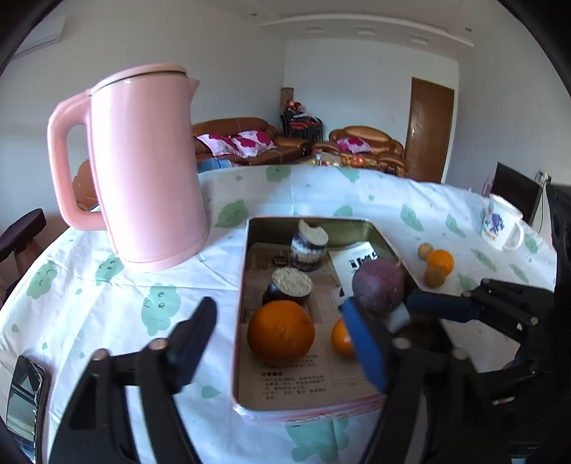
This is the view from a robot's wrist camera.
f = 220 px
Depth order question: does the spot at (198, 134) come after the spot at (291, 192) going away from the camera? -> yep
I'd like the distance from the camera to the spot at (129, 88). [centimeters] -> 12.7 centimeters
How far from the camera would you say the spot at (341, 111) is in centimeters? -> 355.5 centimeters
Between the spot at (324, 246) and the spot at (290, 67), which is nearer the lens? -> the spot at (324, 246)
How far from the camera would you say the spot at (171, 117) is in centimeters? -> 17.8 centimeters
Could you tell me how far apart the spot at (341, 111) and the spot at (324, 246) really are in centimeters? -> 437.2 centimeters
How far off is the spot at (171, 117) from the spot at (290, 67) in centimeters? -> 486.4 centimeters
